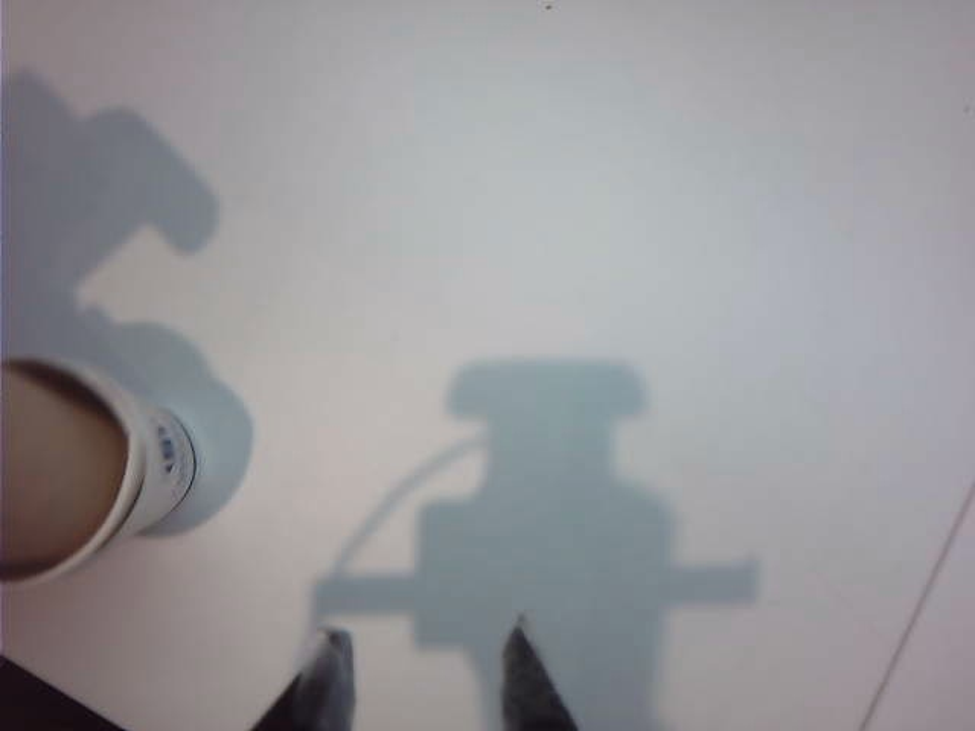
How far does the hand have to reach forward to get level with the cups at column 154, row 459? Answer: Approximately 0.127 m.
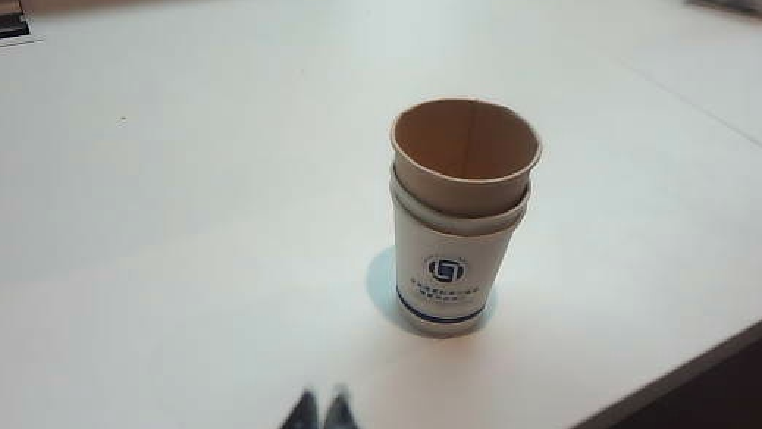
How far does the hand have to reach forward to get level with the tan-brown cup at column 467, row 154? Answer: Approximately 0.262 m.
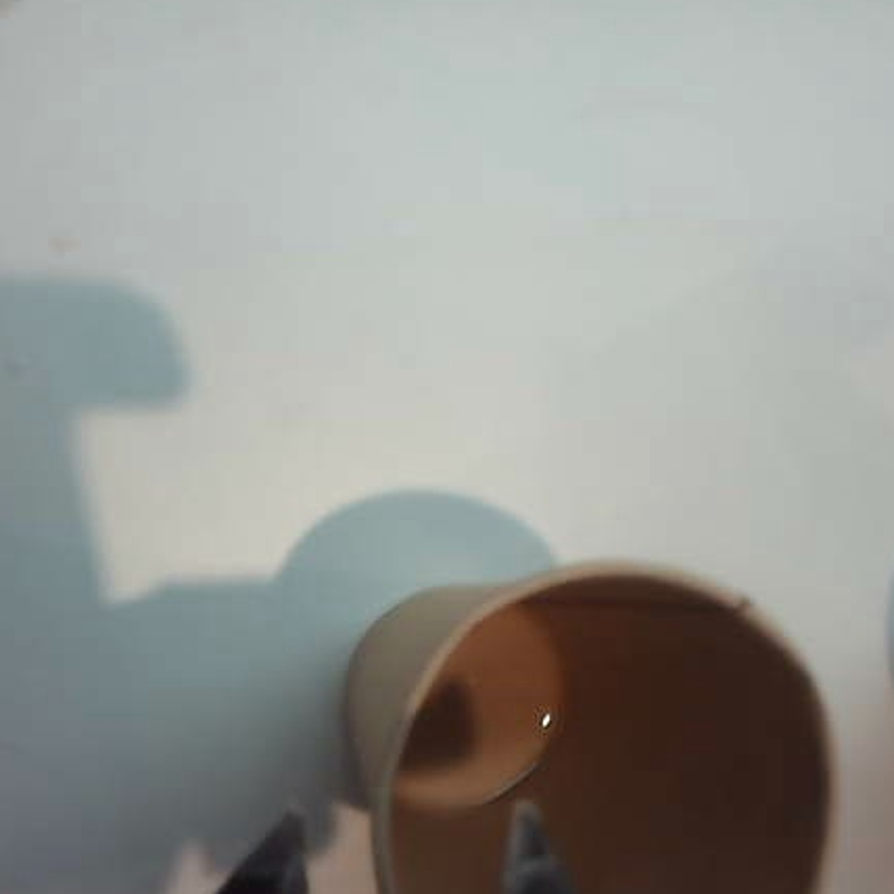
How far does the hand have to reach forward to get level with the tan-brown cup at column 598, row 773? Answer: Approximately 0.086 m.
